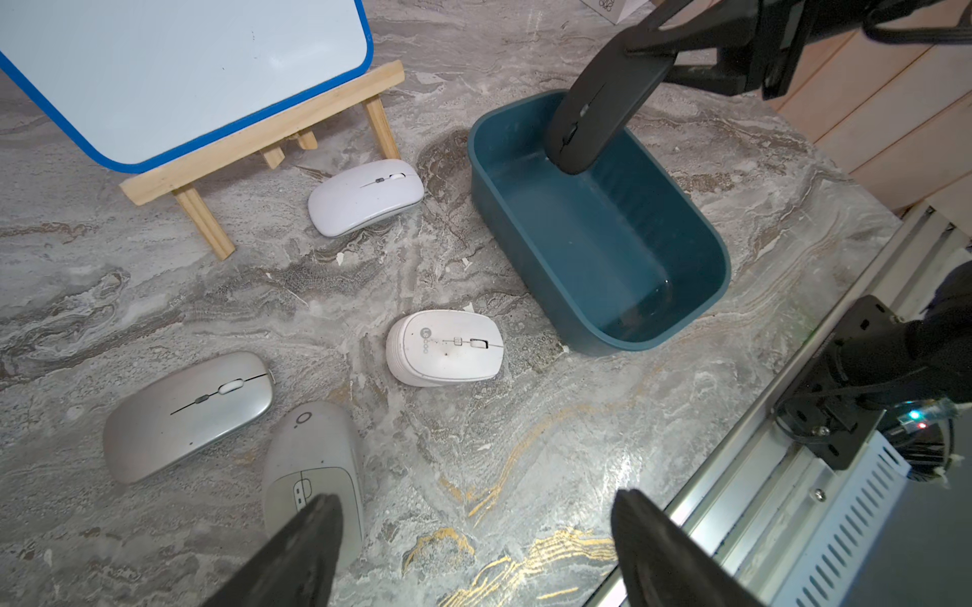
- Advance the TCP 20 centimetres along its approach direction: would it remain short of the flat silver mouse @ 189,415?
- no
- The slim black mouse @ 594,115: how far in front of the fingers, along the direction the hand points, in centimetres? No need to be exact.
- ~23 centimetres
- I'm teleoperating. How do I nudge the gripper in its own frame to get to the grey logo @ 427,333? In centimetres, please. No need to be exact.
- left: 4 centimetres, down: 5 centimetres, forward: 17 centimetres
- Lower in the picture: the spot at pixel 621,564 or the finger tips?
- the spot at pixel 621,564
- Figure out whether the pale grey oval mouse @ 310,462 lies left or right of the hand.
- left
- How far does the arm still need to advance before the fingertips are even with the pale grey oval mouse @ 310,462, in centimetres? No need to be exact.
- ~10 centimetres
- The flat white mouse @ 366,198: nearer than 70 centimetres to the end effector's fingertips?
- yes
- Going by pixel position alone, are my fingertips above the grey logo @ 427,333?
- no
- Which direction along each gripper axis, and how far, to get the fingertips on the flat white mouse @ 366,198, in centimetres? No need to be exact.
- left: 10 centimetres, up: 3 centimetres, forward: 26 centimetres
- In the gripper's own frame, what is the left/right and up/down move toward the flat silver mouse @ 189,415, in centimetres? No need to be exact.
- left: 20 centimetres, down: 8 centimetres
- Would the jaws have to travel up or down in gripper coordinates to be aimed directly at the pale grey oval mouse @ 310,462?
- down
